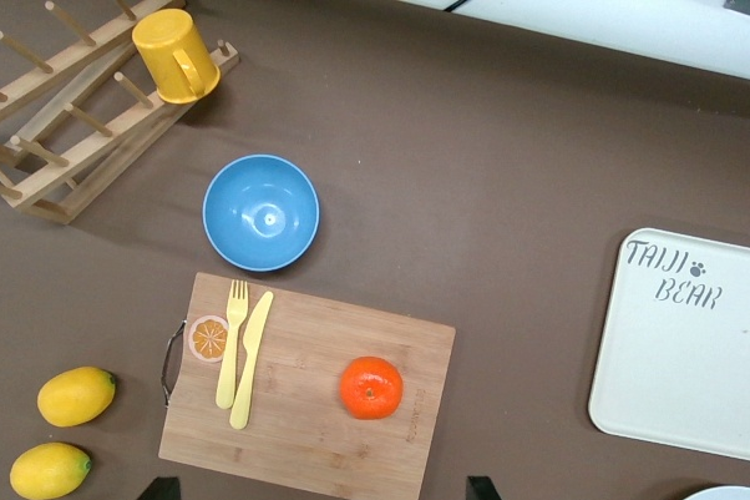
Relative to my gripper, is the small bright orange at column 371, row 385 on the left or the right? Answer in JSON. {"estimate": "right"}
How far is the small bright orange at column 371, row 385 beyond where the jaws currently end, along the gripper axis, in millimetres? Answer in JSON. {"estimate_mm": 374}
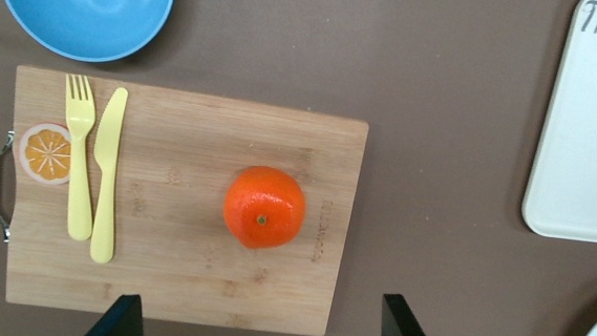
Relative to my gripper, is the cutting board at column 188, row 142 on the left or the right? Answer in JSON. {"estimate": "left"}
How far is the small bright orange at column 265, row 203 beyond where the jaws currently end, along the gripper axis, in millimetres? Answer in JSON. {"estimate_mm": 182}
